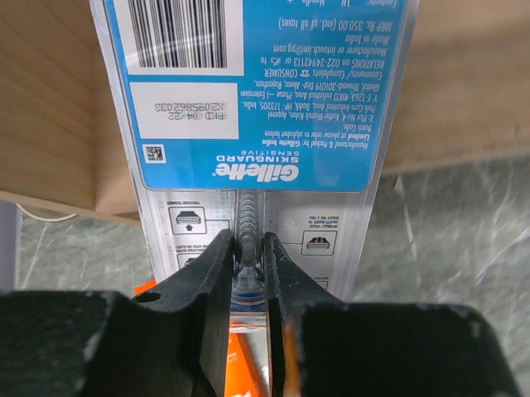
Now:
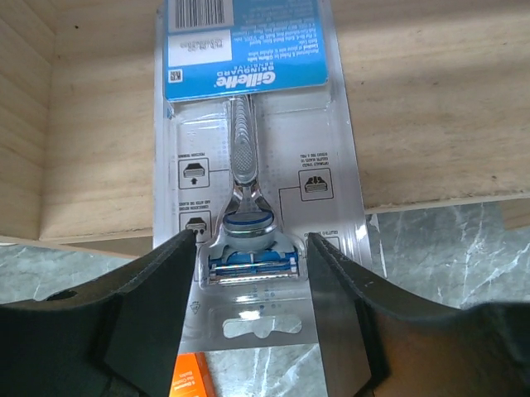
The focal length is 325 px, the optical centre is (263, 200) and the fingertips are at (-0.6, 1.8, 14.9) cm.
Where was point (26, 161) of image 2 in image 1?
[79, 141]
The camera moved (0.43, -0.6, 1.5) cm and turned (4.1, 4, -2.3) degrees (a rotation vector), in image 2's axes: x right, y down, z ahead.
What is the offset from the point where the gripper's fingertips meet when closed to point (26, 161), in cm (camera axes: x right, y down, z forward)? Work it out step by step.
Same point in image 1: (79, 141)
Lens distortion: small
Without the rotation = (79, 141) rotated by (-4.1, -4, 2.3) degrees = (52, 155)
Shift in x = 52 − 26 = 26 px
Pixels from centre = 52 − 263 = -211 px
Depth = (focal length × move right − pixels from centre × move ahead) ÷ shift = (325 × 0.43 − (-211) × 1.5) ÷ 26 = (139.75 − (-316.5)) ÷ 26 = 456.25 ÷ 26 = 17.5 cm
Right of the camera ≈ -13.0 cm
Down from the camera ≈ -2.1 cm
Offset = (right, down, depth) − fingertips = (-13.0, -2.1, 17.5) − (-0.6, 1.8, 14.9) = (-12.4, -3.9, 2.6) cm
Between the fingers? no
